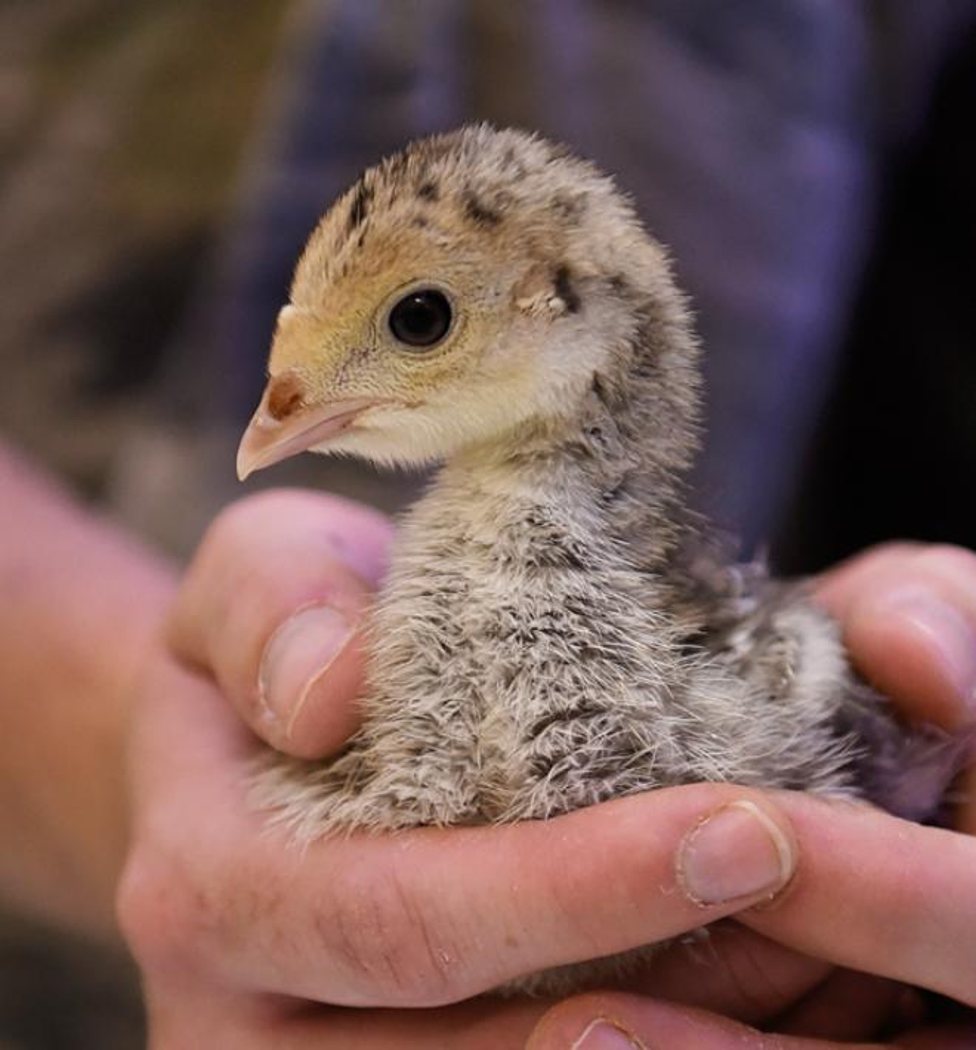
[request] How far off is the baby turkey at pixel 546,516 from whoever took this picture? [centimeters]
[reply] 20.7 centimeters
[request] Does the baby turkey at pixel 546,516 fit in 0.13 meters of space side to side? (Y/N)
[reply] Y
